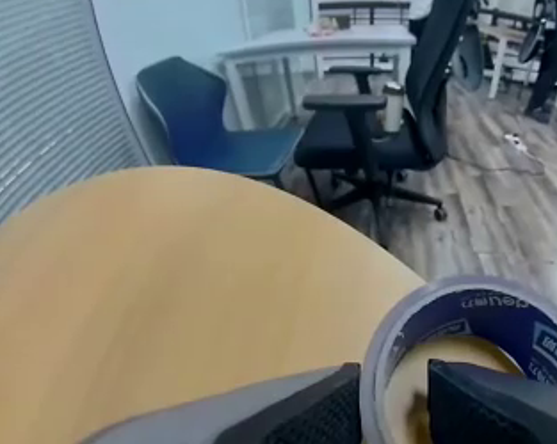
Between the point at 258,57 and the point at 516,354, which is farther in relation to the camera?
the point at 258,57

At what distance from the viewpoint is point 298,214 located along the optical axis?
22.4cm

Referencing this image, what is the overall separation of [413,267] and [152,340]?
1.02 m

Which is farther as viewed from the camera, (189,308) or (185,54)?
(185,54)

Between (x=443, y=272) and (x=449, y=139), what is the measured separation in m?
1.25

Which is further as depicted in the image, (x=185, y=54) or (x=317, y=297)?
(x=185, y=54)

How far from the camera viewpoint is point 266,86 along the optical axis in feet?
6.12

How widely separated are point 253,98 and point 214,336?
1.74 m

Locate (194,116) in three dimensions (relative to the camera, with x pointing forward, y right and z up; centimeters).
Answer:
(108.2, -34.3, 40.8)

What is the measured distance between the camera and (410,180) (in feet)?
4.56

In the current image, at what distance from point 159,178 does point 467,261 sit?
1.09 m

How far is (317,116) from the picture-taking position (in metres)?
1.15

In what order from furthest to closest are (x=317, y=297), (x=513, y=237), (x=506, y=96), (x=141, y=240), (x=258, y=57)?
1. (x=506, y=96)
2. (x=258, y=57)
3. (x=513, y=237)
4. (x=141, y=240)
5. (x=317, y=297)

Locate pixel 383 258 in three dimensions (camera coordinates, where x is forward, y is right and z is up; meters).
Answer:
(0.167, 0.068, -0.025)

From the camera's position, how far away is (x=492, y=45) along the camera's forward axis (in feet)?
7.50

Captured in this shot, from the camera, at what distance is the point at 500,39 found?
1720 millimetres

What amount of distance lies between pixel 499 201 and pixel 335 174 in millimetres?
916

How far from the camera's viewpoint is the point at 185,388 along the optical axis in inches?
5.61

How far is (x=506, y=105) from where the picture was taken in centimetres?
194.7

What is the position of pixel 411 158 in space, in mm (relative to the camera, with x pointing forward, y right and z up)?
(817, 436, 223)

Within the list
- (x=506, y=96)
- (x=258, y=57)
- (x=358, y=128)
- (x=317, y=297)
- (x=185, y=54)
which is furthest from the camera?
(x=506, y=96)

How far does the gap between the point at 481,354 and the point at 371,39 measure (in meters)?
1.38

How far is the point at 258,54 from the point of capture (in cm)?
131.8
